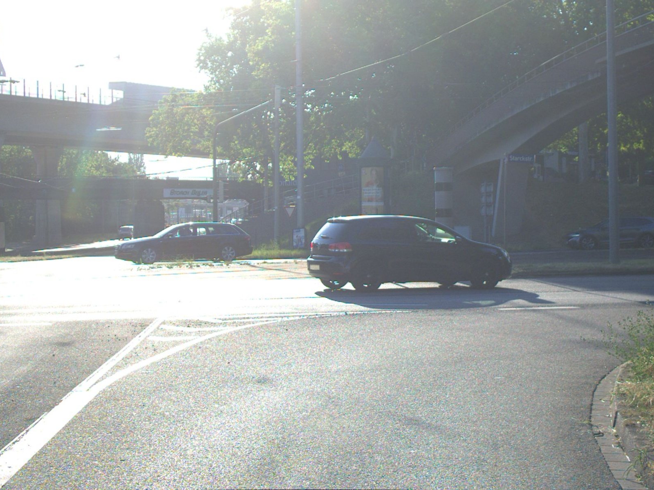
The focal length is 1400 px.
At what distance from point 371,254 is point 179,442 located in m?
17.3

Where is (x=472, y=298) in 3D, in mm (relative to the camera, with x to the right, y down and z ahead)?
(2604, 955, 25070)

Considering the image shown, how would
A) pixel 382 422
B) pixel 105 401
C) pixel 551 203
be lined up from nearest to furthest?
pixel 382 422
pixel 105 401
pixel 551 203

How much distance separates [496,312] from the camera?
71.9 ft

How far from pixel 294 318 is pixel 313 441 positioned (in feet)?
36.1

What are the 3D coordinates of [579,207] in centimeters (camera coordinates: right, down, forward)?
(1351, -201, 7523)

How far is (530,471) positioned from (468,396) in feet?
11.4

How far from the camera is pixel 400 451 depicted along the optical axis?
9.26 m

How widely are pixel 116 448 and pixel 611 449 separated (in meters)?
3.30

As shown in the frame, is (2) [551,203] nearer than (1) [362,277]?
No

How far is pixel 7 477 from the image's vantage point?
27.1ft

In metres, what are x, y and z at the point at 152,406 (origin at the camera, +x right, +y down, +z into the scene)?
(-1.41, 1.29, 11.28)

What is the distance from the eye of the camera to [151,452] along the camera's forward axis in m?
9.01

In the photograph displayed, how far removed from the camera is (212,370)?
13804mm

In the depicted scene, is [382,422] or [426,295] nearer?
[382,422]

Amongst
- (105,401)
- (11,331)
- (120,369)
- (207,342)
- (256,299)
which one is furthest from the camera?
(256,299)

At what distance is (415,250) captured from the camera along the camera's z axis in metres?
27.0

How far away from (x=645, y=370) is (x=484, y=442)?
10.7ft

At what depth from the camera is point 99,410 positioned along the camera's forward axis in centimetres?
1088

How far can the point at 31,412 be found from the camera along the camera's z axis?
10.8m

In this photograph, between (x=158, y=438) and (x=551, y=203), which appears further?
(x=551, y=203)

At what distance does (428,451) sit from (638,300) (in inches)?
622

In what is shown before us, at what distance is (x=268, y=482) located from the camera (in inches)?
319
